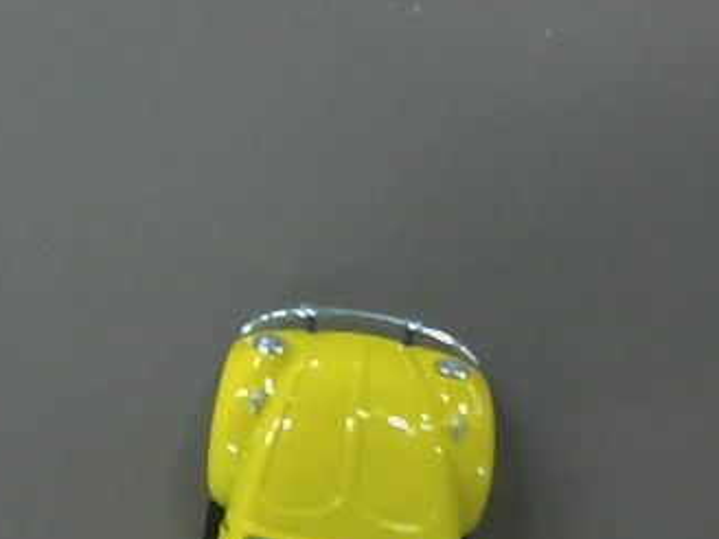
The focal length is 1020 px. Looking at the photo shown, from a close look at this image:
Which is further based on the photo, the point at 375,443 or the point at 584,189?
the point at 584,189

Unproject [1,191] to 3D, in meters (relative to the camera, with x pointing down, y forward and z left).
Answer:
(-0.015, 0.193, 0.070)

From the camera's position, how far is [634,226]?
0.665ft

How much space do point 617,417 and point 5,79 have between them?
13.5 cm

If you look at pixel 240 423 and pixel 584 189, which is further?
pixel 584 189

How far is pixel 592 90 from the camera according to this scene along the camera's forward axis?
206mm

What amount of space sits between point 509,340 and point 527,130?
4.2cm

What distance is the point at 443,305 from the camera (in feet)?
0.65

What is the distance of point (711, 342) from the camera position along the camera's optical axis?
0.20m

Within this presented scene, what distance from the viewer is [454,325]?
0.20m

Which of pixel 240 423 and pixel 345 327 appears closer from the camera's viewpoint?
pixel 240 423

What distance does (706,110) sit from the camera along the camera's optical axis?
20.7cm

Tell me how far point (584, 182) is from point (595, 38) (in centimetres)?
3.0

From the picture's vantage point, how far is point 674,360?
20.0cm

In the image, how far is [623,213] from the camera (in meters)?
0.20

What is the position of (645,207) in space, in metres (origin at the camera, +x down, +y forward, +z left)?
(-0.012, 0.203, -0.056)

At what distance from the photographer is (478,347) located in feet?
0.65

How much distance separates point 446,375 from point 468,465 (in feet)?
0.05

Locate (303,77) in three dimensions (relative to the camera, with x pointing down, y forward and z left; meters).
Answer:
(-0.038, 0.201, 0.011)

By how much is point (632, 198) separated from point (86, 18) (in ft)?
0.37

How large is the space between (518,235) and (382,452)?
0.06m
